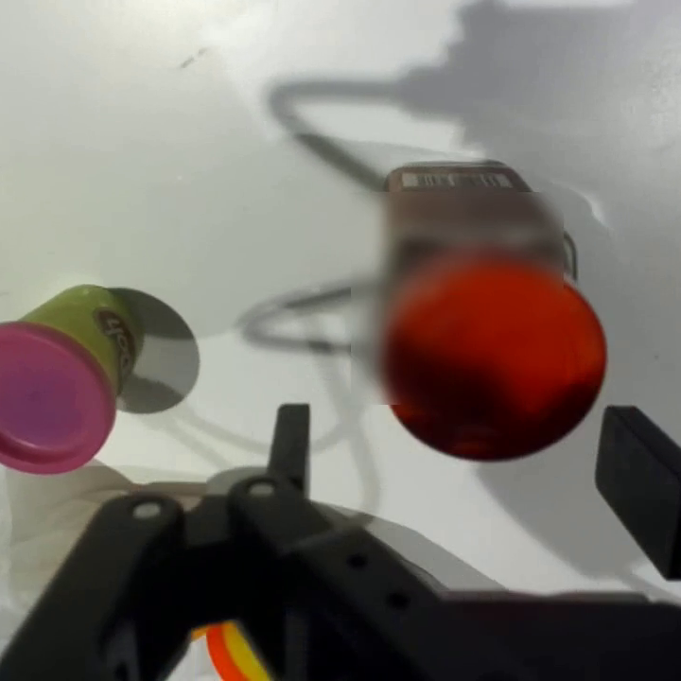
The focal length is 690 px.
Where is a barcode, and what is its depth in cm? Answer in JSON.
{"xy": [417, 181], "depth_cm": 19.2}
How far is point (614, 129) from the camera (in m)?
0.21
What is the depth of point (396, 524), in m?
0.29
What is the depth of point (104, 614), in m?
0.09
